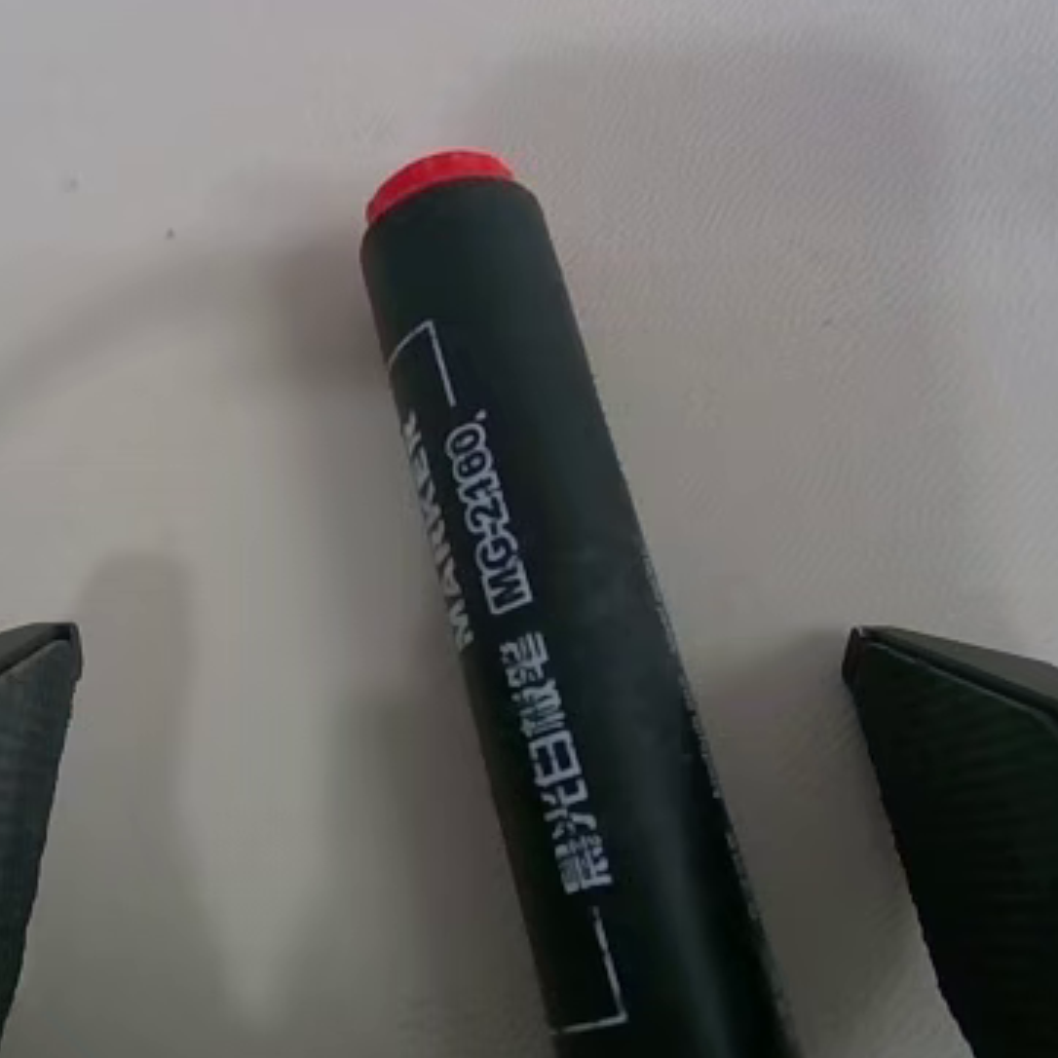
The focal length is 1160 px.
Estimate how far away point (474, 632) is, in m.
0.098
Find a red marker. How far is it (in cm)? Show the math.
Location: (559, 714)
Edges: (482, 757), (690, 698)
Apparent size = sqrt((690 - 482)**2 + (757 - 698)**2) = 216 px
Actual size ~ 1.8 cm
Depth = focal length * actual size / apparent size = 1160 * 1.8 / 216 = 9.7 cm
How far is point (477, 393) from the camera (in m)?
0.102
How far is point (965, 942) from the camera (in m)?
0.082
